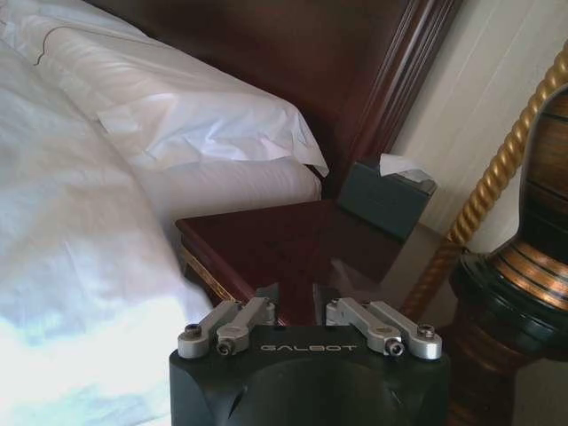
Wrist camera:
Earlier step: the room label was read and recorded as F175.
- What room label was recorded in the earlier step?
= The recorded room label was F175.
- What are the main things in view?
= Bed, pillows, nightstand, tissue box, headboard, gripper
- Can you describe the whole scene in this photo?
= A robot gripper is pointed at the corner of a bedroom, next to a bed with white bedding and pillows. Dark polished wood furniture stands beside the bed, against a pale striped wall. A twisted golden-brown rope or pole and a dark rounded object with copper-colored bands are on the right.
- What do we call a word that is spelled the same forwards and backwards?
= A word that reads the same in both directions is called a palindrome.
- Length of the straight line joining the tissue box at column 390, row 193 and the surface at column 499, row 110? In cm, please. Just the number.
= 32.5
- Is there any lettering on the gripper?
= Yes, there is.
